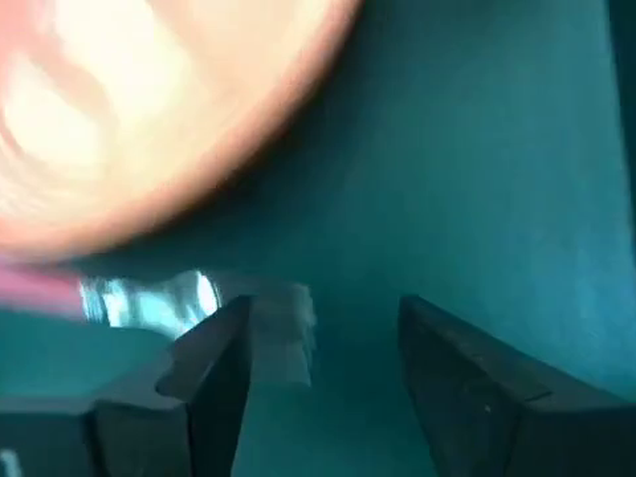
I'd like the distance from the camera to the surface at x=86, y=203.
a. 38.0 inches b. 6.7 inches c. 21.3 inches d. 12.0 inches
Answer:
b
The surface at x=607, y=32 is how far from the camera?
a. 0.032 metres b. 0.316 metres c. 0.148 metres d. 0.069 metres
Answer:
c
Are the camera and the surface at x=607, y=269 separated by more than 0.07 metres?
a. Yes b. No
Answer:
a
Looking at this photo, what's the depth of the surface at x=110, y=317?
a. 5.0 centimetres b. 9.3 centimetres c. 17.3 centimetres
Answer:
c
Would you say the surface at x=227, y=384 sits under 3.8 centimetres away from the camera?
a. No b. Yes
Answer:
a
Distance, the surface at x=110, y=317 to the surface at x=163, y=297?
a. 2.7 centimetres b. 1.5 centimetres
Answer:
a
